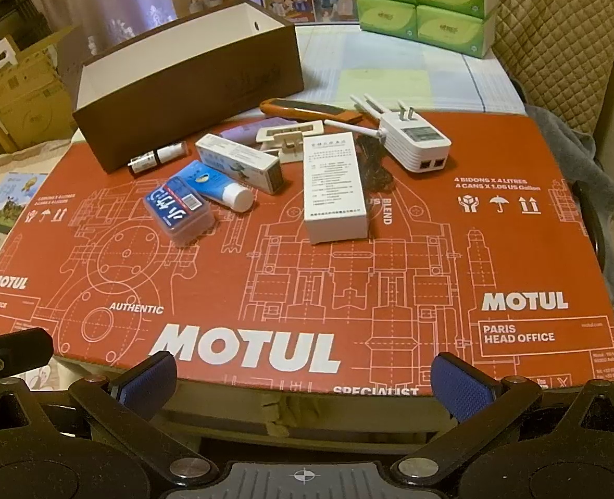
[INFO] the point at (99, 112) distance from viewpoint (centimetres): 46.1
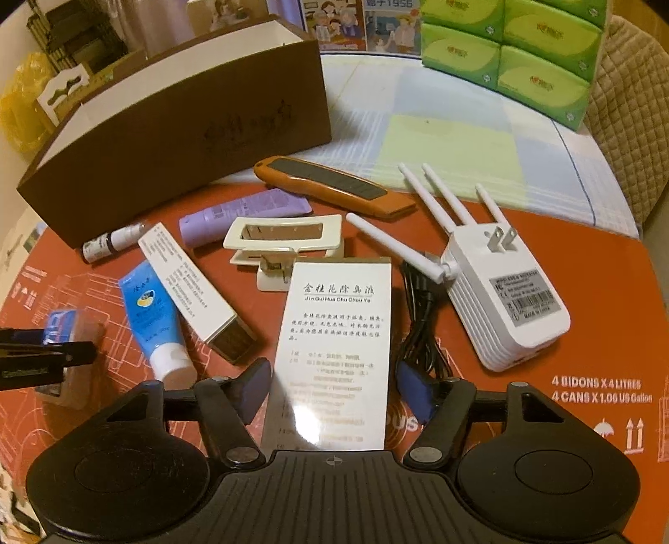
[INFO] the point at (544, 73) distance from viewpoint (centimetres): 26.0
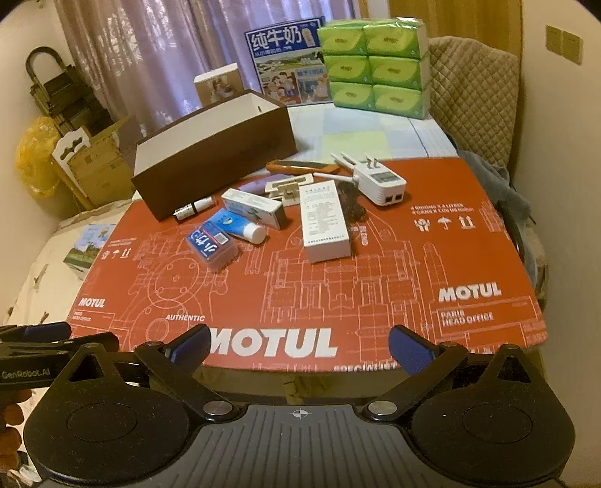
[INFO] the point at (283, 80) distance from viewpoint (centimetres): 71.5
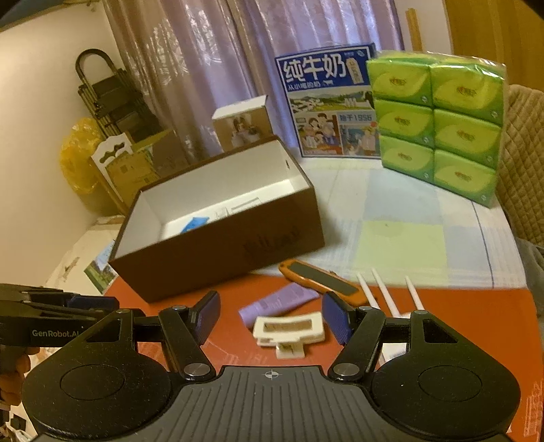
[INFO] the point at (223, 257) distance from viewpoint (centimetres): 38.2
